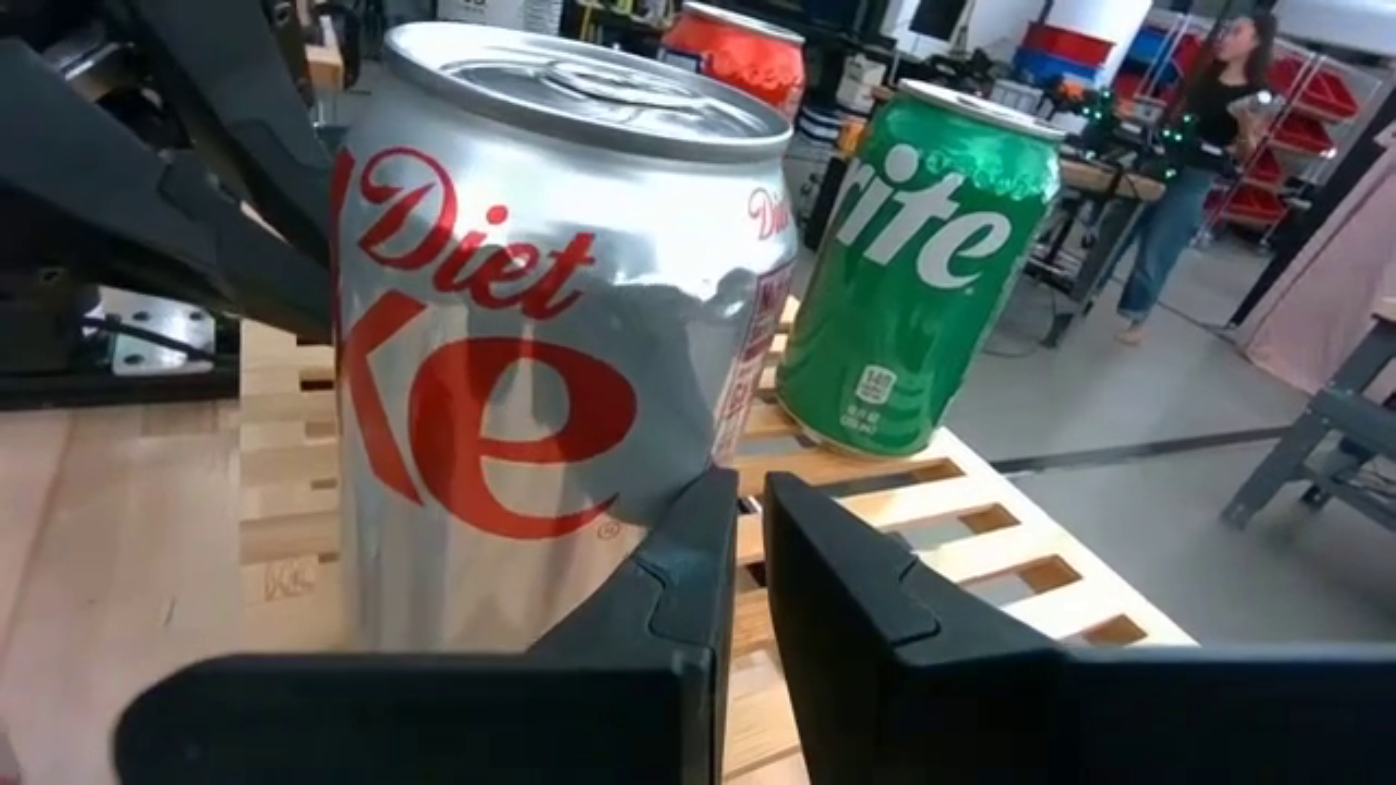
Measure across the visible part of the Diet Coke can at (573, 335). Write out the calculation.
Physical span ≈ 6.4 cm
Edge pixels: (339, 335), (771, 335)
Span in the image = 771 - 339 = 432 px
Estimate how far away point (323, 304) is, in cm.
13.2
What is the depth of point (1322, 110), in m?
4.755
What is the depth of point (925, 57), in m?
3.685
